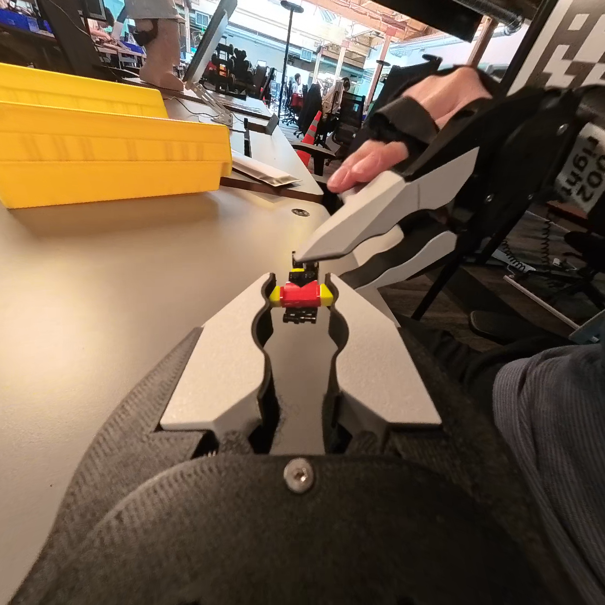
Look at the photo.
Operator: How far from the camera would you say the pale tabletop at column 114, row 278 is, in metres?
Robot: It's 0.236 m away.
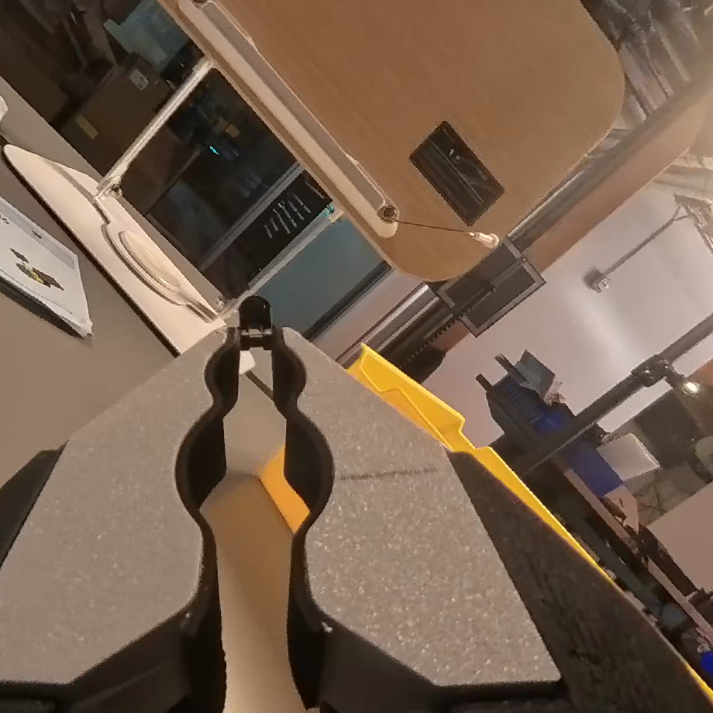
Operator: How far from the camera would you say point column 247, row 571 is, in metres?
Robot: It's 0.280 m away.
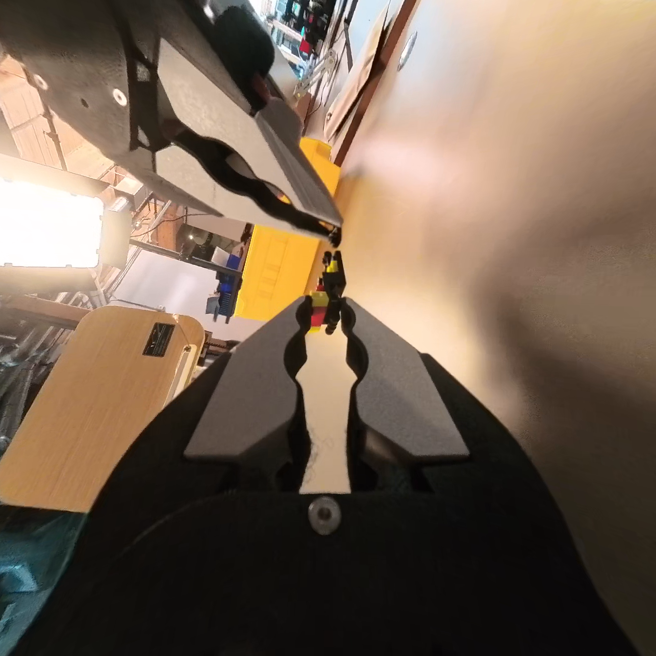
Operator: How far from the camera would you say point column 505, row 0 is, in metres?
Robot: It's 0.164 m away.
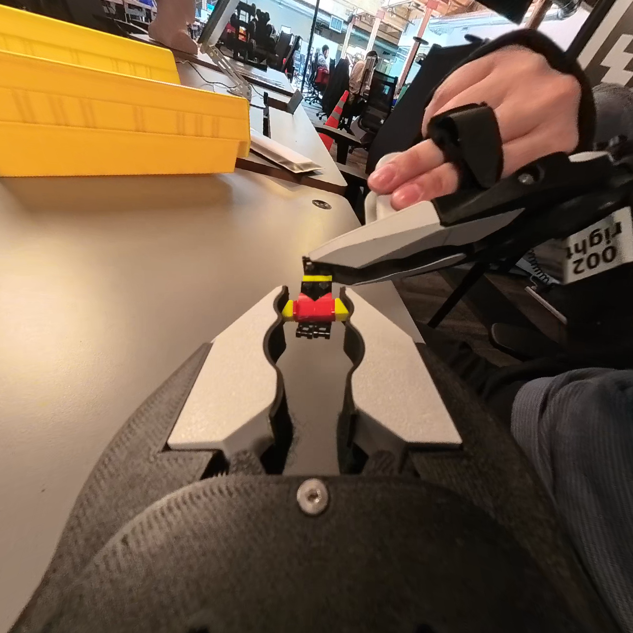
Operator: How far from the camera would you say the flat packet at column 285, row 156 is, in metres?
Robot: It's 0.517 m away.
